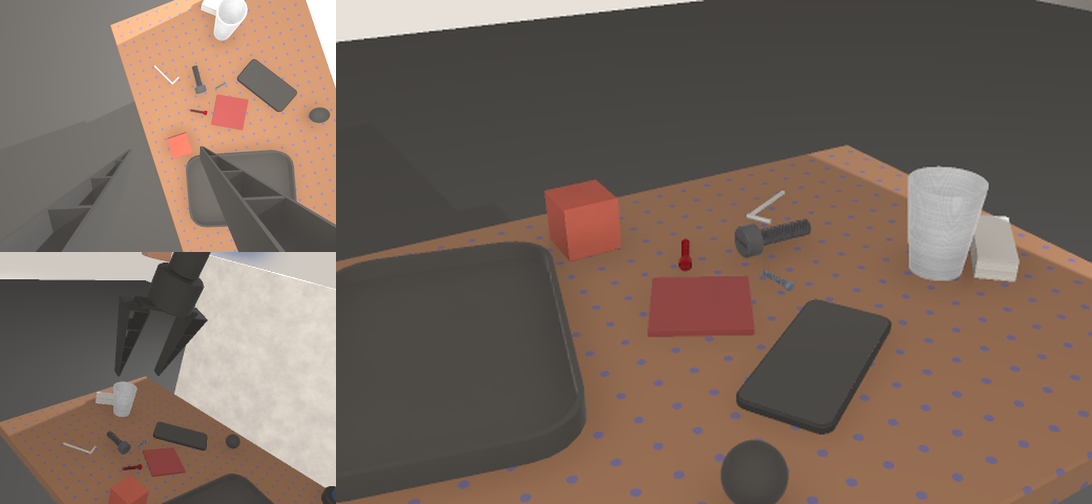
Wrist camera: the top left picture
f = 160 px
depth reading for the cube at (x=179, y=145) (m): 0.41
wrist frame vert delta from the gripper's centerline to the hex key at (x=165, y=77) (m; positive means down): -0.09
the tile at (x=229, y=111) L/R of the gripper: right
